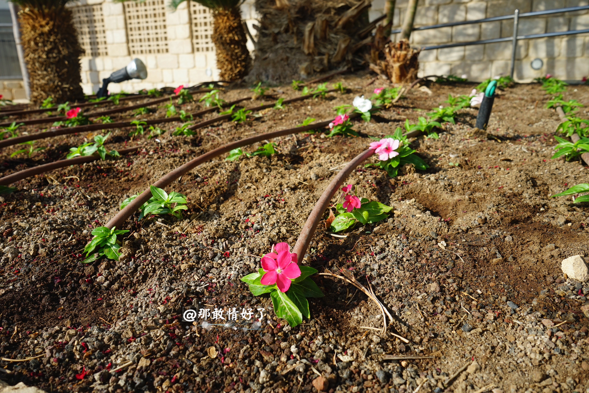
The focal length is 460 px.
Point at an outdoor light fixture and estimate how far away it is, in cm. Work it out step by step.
Location: (123, 75)
Edge pixels: (96, 93), (144, 64)
Apparent size = √((144 − 96)² + (93 − 64)²) = 56 px
Physical size ≈ 30.7 cm
Distance = focal length × physical size / apparent size = 460 × 30.7 / 56 = 252.2 cm
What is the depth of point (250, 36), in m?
3.17
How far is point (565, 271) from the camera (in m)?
1.05
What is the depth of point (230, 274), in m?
1.08
